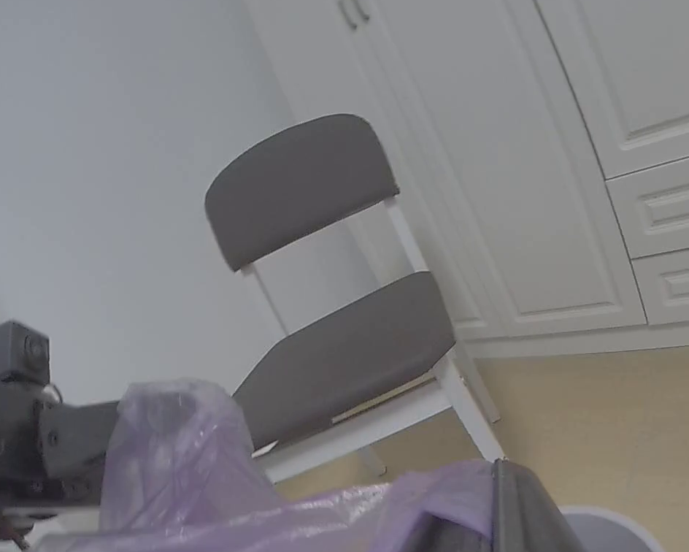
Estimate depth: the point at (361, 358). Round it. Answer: 0.49 metres
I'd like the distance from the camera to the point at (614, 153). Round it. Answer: 0.56 metres
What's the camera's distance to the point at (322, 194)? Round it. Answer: 0.75 metres
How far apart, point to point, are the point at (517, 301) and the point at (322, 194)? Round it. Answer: 0.56 metres
